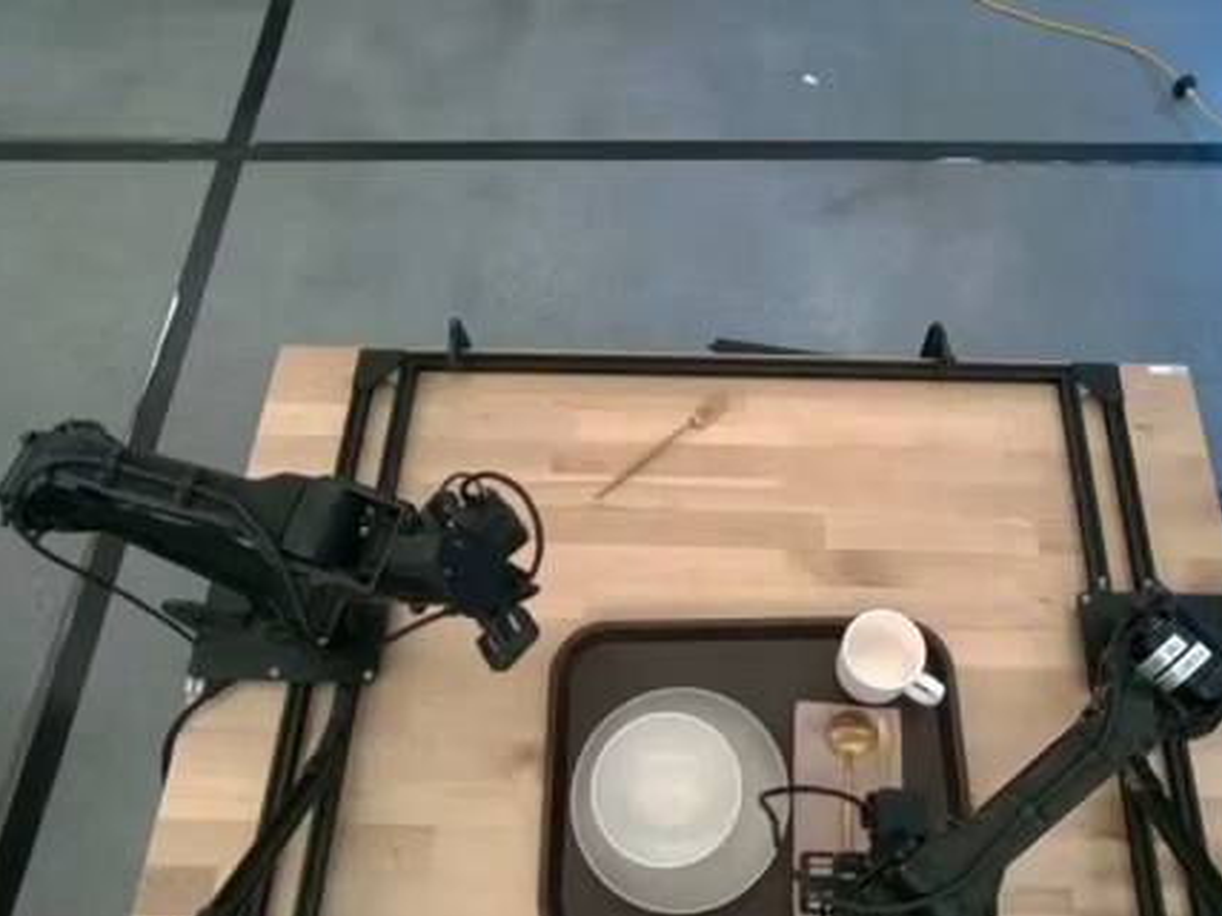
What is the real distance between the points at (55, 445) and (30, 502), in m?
0.061
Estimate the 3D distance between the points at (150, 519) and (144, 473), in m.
0.138
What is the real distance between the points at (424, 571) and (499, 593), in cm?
13.3
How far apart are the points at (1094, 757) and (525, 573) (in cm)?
53.2
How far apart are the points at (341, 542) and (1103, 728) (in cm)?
57.0
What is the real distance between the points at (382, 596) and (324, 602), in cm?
22.6
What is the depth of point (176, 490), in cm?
67.8
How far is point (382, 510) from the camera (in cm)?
72.3
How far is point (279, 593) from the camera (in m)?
0.890
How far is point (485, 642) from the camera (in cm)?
79.4
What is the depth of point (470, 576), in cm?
69.7
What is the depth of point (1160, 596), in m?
0.903
